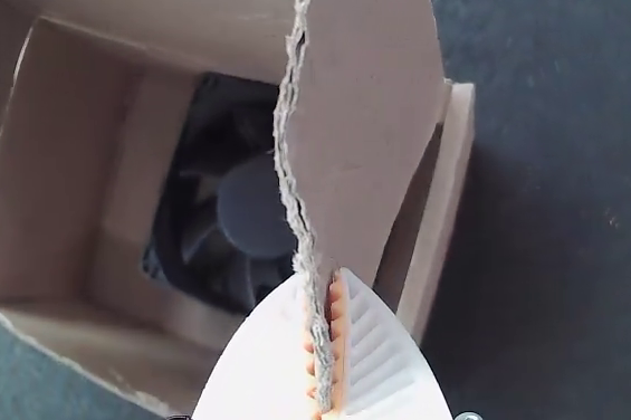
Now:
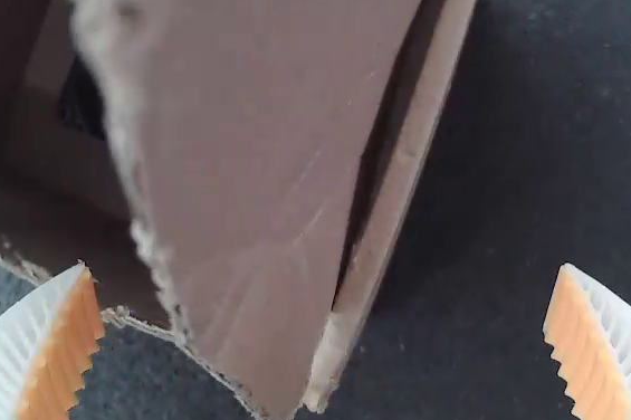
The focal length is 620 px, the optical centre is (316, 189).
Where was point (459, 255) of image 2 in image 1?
[453, 386]
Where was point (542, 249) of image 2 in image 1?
[520, 381]
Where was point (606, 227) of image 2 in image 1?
[574, 362]
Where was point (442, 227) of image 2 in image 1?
[441, 365]
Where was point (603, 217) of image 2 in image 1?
[572, 354]
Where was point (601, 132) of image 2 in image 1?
[574, 287]
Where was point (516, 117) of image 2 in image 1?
[503, 279]
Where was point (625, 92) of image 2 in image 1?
[598, 251]
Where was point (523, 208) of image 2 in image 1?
[505, 350]
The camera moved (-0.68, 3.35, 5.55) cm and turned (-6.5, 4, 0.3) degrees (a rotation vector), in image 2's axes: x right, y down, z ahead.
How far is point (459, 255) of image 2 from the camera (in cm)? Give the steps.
Same point in image 1: (453, 386)
Lens distortion: too large to triangulate
Depth by eye ≈ 20.4 cm
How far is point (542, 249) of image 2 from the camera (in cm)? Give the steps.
Same point in image 1: (520, 381)
Lens distortion: too large to triangulate
Depth by eye ≈ 19.8 cm
